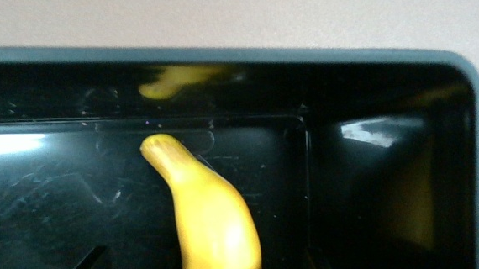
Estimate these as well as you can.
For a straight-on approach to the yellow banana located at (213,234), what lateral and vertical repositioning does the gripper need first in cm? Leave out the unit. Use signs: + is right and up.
[0.4, 2.5]

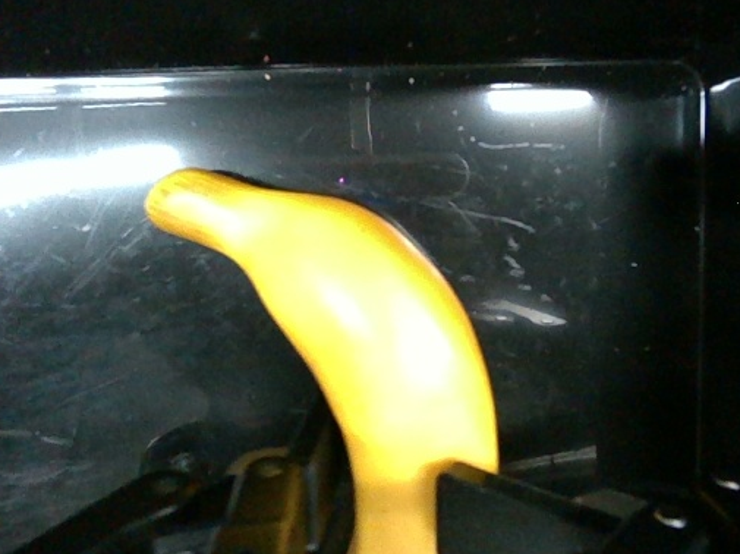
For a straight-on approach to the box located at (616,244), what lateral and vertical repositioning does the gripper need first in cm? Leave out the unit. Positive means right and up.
[6.4, 6.0]

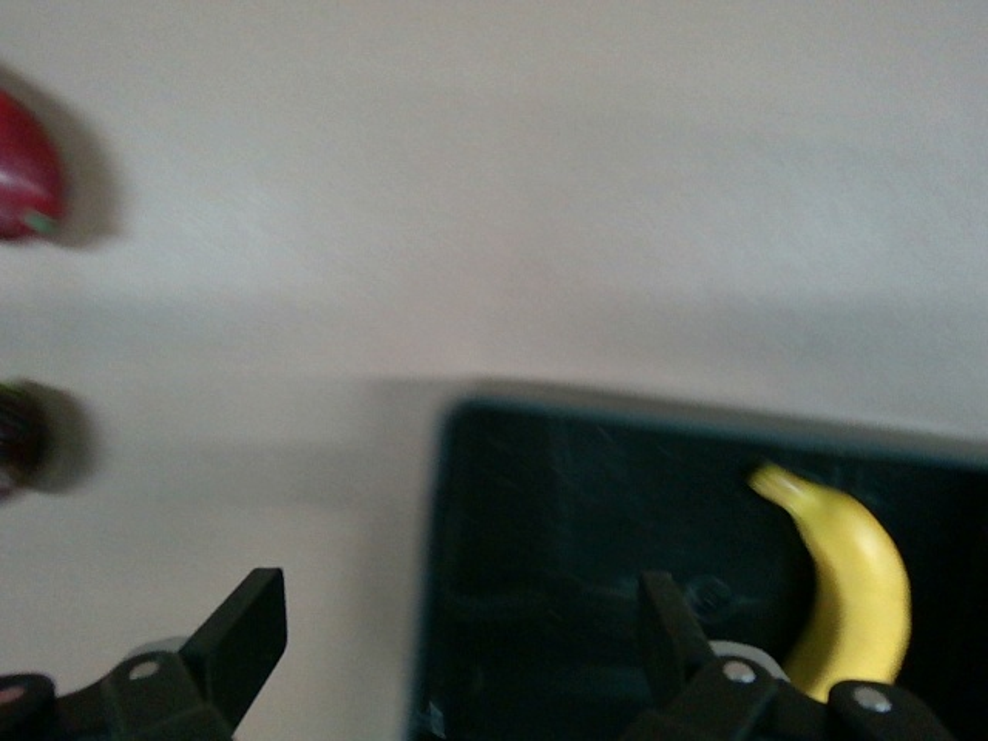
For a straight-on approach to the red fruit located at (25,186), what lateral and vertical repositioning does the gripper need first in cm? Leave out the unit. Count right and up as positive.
[-20.3, 13.9]

